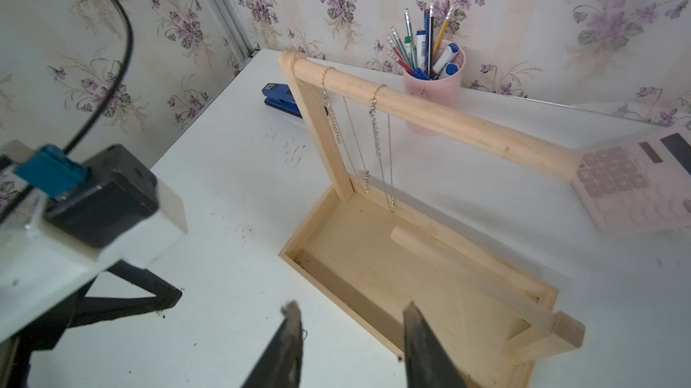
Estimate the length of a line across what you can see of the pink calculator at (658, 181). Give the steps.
Physical size ≈ 12.2 cm
Edges: (646, 136), (671, 227)
Size in pixels = √((671 - 646)² + (227 - 136)²) = 94 px
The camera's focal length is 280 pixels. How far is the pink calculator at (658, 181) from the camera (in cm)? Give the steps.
Depth = focal length · physical size / size in pixels = 280 · 12.2 / 94 = 36.3 cm
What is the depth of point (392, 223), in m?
0.414
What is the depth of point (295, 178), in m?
0.495
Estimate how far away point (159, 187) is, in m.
0.151
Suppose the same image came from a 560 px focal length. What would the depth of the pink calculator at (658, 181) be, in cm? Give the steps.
Depth = focal length · physical size / size in pixels = 560 · 12.2 / 94 = 72.7 cm
